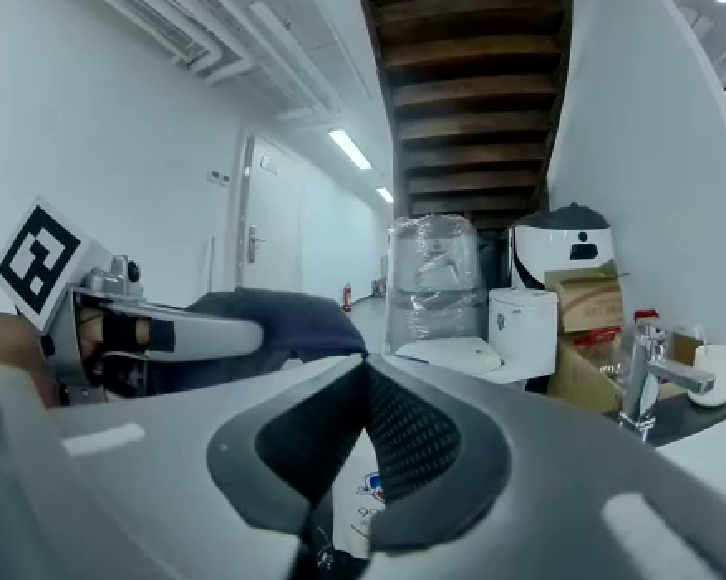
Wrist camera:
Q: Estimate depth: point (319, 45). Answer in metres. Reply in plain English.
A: Point (319, 45) sits about 1.34m away.
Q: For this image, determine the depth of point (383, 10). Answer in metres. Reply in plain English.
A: It's about 0.89m away.
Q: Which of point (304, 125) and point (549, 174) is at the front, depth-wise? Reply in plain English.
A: The closer one is point (549, 174).
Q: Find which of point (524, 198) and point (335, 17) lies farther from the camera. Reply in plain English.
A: Point (524, 198), it's more distant.
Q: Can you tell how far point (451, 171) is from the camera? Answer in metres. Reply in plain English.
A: Looks like 1.90m.
